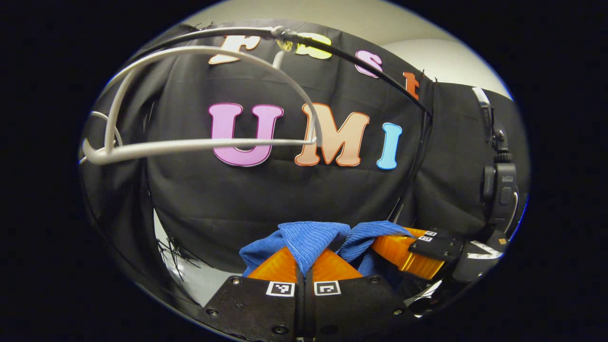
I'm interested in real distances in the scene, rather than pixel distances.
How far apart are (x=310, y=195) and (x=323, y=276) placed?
1.957ft

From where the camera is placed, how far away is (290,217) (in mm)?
673

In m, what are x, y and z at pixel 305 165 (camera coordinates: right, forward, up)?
(0.009, 0.610, 0.037)

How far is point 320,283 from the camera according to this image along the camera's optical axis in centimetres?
6.4

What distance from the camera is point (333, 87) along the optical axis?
0.55 metres

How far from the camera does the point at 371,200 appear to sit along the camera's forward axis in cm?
73.6

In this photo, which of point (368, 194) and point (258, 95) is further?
point (368, 194)

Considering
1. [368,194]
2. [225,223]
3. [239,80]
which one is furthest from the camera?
[368,194]

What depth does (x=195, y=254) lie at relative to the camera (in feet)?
2.23

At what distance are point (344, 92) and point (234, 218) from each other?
0.80 metres

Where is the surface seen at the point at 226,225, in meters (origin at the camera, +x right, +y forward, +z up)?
(-0.346, 0.587, -0.268)

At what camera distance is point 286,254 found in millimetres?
108

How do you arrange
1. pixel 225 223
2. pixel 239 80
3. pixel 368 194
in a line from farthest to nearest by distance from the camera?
1. pixel 368 194
2. pixel 225 223
3. pixel 239 80

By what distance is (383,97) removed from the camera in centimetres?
62.8

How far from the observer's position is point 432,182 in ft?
2.09

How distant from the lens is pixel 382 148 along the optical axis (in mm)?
684

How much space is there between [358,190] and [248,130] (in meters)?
0.60

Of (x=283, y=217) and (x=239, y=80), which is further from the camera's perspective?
(x=283, y=217)

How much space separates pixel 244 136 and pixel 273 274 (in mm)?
548

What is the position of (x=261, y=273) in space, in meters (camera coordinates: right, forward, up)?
(-0.028, 0.078, -0.076)

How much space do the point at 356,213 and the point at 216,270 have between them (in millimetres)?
1141

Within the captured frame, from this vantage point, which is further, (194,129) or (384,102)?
(384,102)

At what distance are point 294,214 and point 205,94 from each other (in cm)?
71.0
